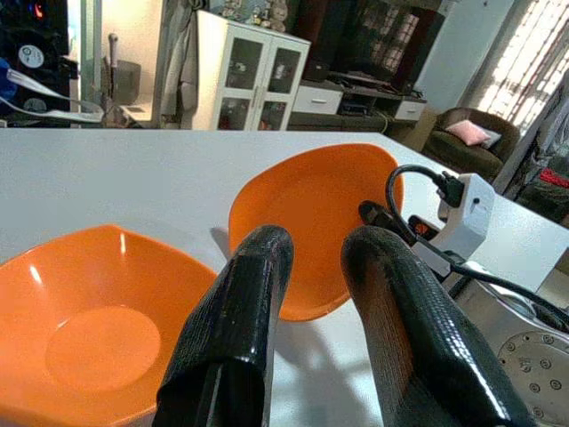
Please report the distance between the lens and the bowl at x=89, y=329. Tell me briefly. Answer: Close to 320 millimeters.
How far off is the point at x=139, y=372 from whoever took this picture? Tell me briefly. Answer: Roughly 299 millimeters.
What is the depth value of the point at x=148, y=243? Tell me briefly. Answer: It's roughly 356 millimeters from the lens.
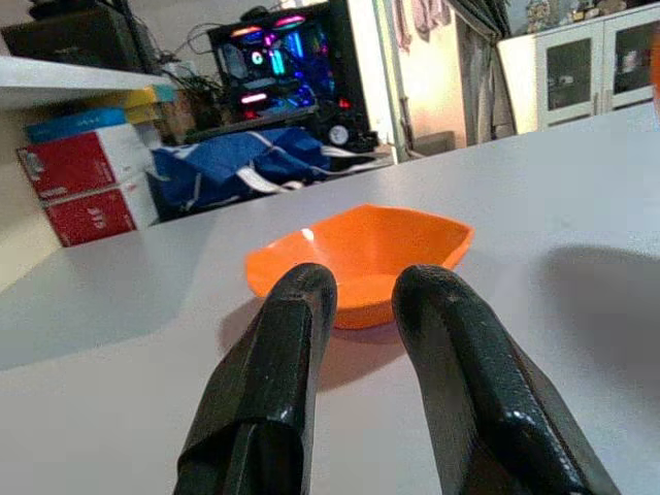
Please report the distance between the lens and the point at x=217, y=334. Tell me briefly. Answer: Close to 386 millimeters.
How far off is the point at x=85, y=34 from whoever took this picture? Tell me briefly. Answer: Roughly 934 millimeters.
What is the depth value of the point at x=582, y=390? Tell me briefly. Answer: It's roughly 235 millimeters from the lens.
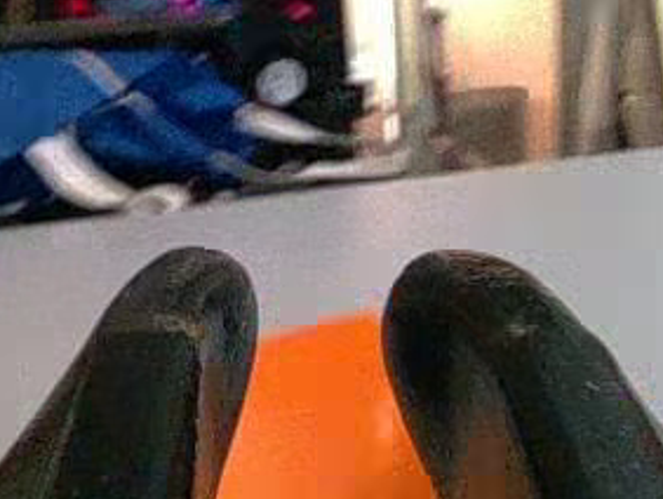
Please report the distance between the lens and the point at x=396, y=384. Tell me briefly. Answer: Close to 104 millimeters.
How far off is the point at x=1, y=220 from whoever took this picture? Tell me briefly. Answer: Roughly 840 millimeters.
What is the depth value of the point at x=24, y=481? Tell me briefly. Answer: It's roughly 67 millimeters from the lens.
